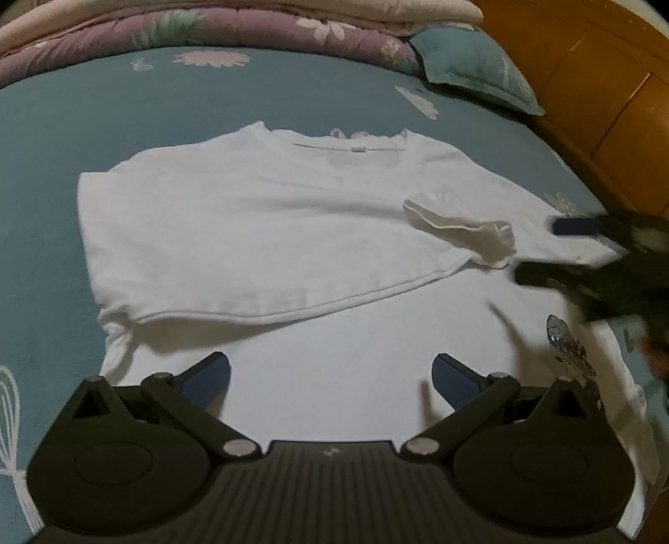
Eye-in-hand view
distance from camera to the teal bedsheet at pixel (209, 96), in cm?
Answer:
33.1
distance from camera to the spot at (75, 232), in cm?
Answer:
16.7
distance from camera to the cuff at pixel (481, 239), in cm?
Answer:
25.3
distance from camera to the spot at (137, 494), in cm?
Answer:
4.0
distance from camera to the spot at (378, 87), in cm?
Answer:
50.7
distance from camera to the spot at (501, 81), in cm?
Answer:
63.0
